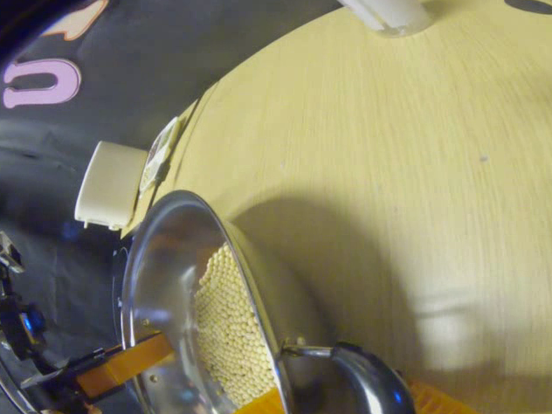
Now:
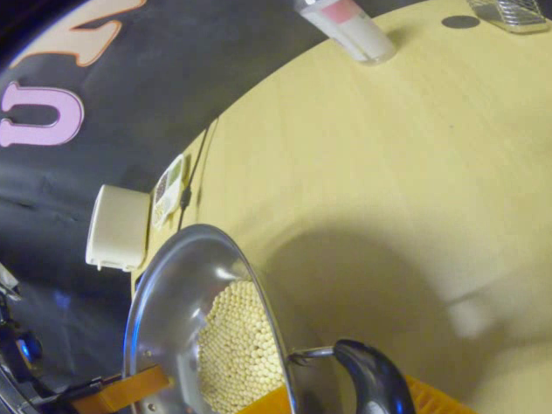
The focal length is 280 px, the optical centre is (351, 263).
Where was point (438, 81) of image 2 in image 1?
[478, 75]
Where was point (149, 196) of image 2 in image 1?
[145, 154]
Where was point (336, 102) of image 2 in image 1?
[331, 83]
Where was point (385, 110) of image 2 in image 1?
[386, 106]
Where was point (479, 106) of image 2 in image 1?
[534, 133]
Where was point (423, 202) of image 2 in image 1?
[388, 277]
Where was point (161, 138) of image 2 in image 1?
[156, 99]
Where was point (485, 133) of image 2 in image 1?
[527, 185]
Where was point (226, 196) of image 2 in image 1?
[197, 181]
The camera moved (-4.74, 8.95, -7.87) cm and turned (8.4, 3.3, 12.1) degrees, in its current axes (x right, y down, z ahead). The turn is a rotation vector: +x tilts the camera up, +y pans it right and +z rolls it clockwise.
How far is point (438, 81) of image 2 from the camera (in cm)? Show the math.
In image 1: (478, 75)
Lens distortion: too large to triangulate
Estimated depth ~ 23.8 cm
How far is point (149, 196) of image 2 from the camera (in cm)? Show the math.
In image 1: (145, 154)
Lens distortion: too large to triangulate
Estimated depth ~ 62.0 cm
